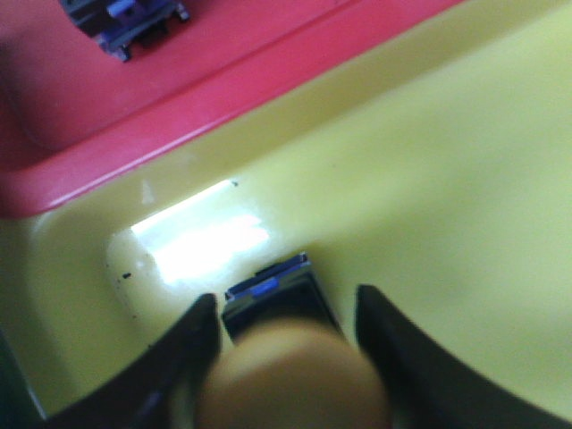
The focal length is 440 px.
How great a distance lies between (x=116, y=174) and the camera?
0.133 metres

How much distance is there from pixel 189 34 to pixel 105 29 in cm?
3.3

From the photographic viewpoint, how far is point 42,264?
5.22 inches

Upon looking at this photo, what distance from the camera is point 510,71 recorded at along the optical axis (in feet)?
0.525

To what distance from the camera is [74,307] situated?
0.452 feet

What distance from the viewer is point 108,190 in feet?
0.445

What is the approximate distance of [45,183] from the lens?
13.2cm

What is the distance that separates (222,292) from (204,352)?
0.238 feet

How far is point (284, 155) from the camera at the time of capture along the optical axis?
0.163 meters

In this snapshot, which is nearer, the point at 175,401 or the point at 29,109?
the point at 175,401

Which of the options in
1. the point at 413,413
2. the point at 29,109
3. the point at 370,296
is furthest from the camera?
the point at 29,109

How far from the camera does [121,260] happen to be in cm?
16.1

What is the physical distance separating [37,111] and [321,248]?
0.380ft

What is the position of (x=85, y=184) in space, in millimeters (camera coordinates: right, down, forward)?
(-59, -6, 132)

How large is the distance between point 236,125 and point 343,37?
4.1cm

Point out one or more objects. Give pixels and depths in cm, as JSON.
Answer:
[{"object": "red tray", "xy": [180, 99], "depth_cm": 13.3}, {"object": "yellow button", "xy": [291, 374], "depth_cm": 8.6}, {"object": "yellow tray", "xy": [428, 180], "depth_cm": 16.2}]

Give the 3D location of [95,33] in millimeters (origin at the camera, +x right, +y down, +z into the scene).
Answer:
(-58, -52, 136)

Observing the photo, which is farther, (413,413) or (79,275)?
(79,275)
